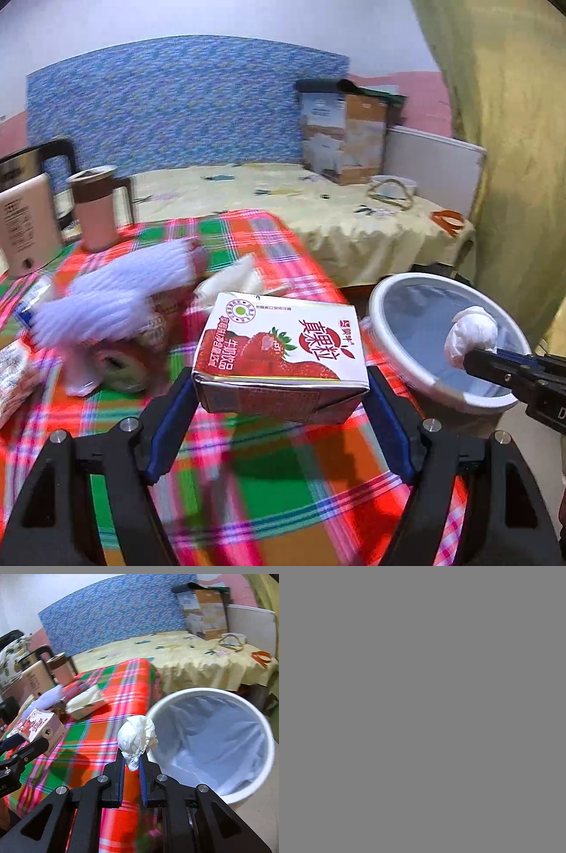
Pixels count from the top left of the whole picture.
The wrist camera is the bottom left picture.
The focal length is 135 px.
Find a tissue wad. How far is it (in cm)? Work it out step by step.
Position in the image: (137, 735)
Edges: (119, 729), (148, 751)
Apparent span = √((148 − 119)² + (751 − 729)²) = 36 px
True span ≈ 3.4 cm
Distance = focal length × true span ÷ apparent span = 135 × 3.4 ÷ 36 = 12.8 cm
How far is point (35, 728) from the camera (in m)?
0.14
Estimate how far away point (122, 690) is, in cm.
34.5
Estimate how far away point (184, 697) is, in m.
0.27
